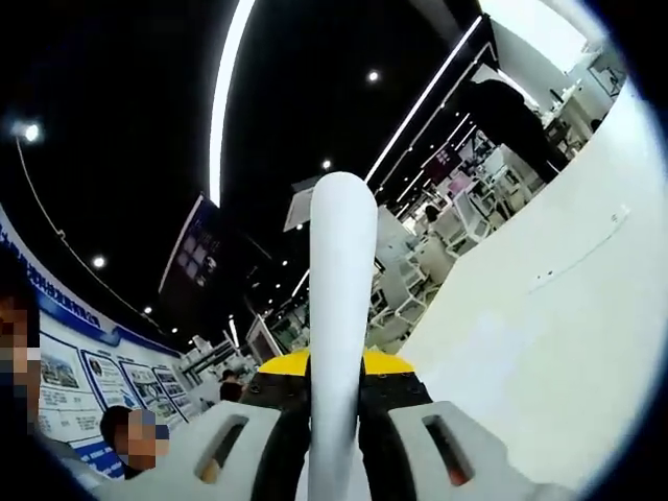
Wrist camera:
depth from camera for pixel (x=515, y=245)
roughly 51.9 centimeters
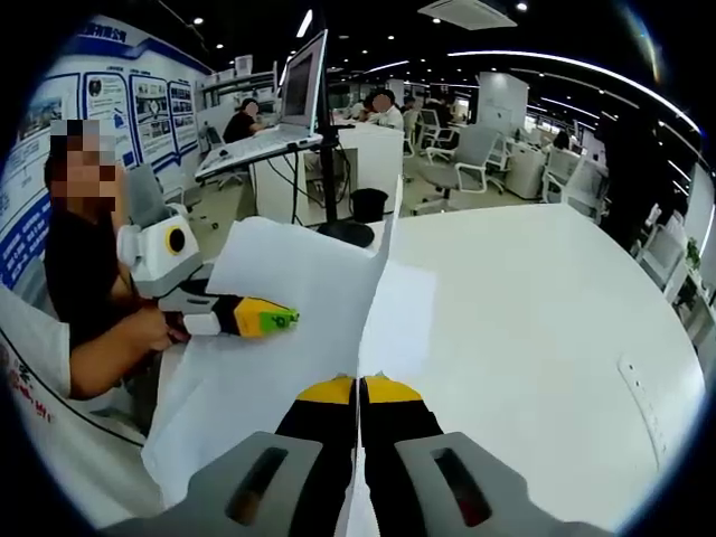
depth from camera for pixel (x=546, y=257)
roughly 34.9 centimeters
